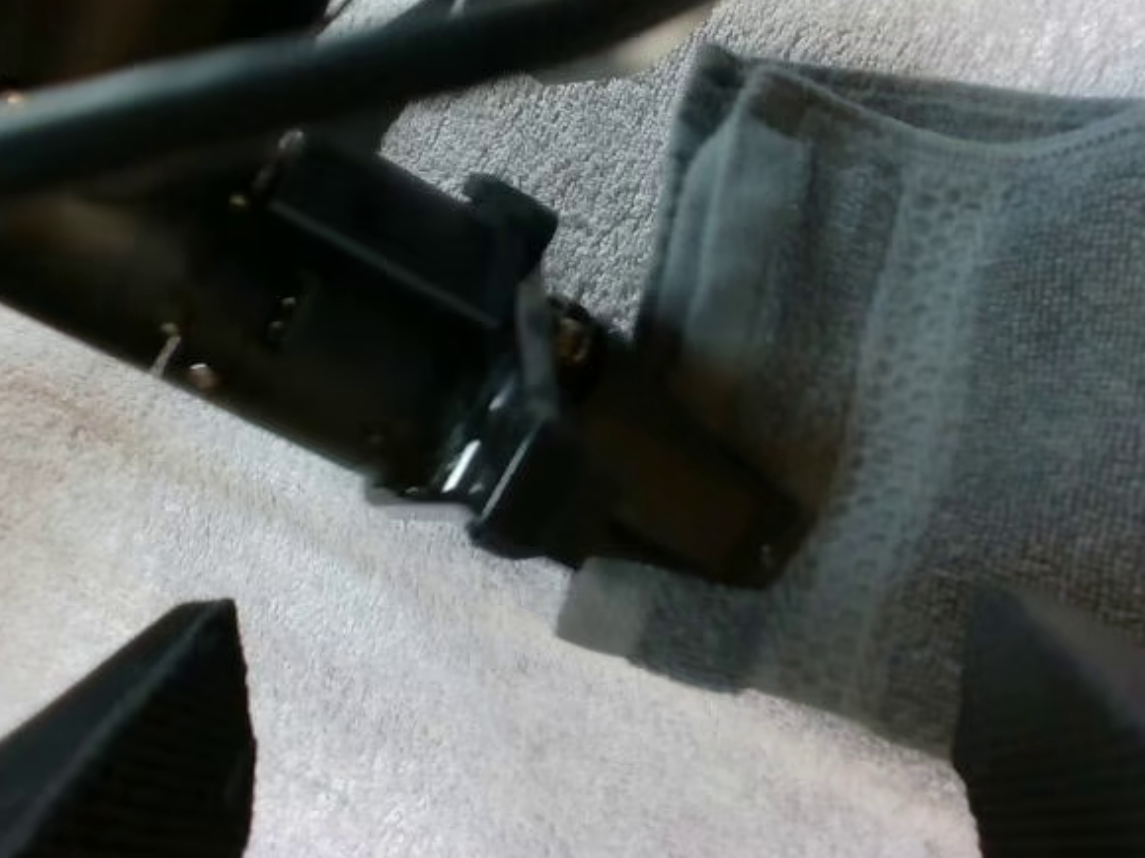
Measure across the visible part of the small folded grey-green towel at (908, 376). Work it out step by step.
Real size ≈ 16.2 cm
Endpoints: (831, 713), (976, 85)
Apparent size = sqrt((976 - 831)^2 + (713 - 85)^2) = 645 px
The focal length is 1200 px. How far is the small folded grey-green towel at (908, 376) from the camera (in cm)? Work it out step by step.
Distance from the camera = focal length * real size / apparent size = 1200 * 16.2 / 645 = 30.1 cm
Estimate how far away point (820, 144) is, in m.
0.320
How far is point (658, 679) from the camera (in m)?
0.319
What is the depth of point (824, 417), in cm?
30.6
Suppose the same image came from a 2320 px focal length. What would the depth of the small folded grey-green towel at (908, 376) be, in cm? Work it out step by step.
Distance from the camera = focal length * real size / apparent size = 2320 * 16.2 / 645 = 58.3 cm
